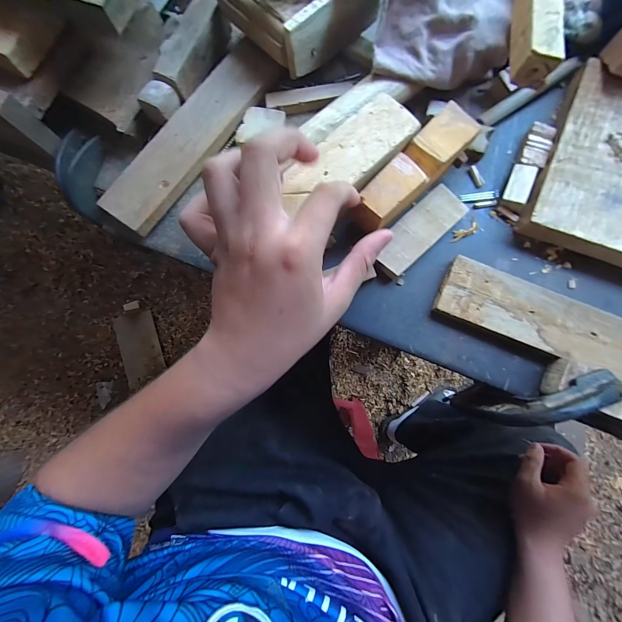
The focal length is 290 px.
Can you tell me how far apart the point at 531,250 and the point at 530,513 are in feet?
1.13

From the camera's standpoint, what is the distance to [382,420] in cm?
91.5

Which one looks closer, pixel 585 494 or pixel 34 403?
pixel 585 494

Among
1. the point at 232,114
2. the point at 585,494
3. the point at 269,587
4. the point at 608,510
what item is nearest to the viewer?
the point at 269,587

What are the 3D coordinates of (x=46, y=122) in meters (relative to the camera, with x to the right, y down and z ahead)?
(-0.225, -0.161, 0.250)

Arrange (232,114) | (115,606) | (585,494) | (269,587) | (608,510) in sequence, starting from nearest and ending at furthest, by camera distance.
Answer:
(115,606)
(269,587)
(232,114)
(585,494)
(608,510)

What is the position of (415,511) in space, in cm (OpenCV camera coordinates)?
(14.2, 27.1, 39.1)

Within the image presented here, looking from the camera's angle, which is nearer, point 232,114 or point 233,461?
point 232,114

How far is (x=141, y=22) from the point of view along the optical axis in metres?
0.28

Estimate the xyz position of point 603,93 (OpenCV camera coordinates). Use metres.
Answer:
(0.238, -0.177, 0.236)

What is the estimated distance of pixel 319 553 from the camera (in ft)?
1.03

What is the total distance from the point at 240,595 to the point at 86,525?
0.12 meters

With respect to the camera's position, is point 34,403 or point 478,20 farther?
point 34,403

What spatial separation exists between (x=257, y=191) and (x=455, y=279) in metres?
0.16

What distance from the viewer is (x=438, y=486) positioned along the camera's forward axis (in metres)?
0.42

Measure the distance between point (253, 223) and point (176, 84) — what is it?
0.604 ft

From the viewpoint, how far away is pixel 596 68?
0.24 m

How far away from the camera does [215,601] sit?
0.574 ft

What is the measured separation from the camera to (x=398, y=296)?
0.783 feet

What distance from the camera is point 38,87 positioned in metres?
0.24

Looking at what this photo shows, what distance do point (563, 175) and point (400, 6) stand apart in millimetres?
179

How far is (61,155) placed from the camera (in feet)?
0.83

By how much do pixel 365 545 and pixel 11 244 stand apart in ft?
3.62
